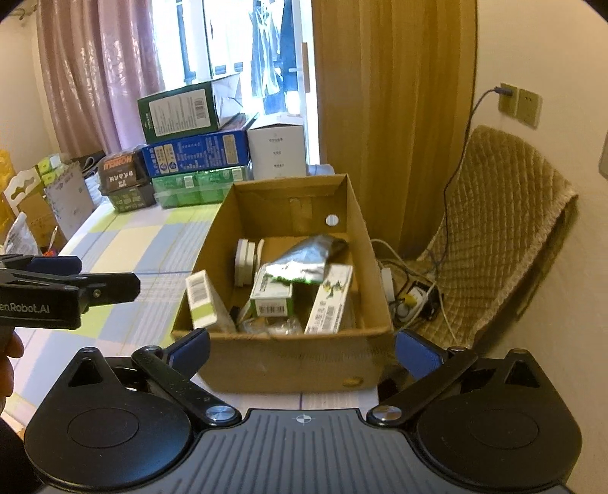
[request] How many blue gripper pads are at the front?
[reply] There are two blue gripper pads.
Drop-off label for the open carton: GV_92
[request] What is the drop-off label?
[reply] GV_92
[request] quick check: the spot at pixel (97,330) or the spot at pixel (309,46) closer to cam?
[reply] spot at pixel (97,330)
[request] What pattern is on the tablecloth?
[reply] Pastel plaid checks
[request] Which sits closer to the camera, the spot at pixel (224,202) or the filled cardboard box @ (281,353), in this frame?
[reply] filled cardboard box @ (281,353)
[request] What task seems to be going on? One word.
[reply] Packing
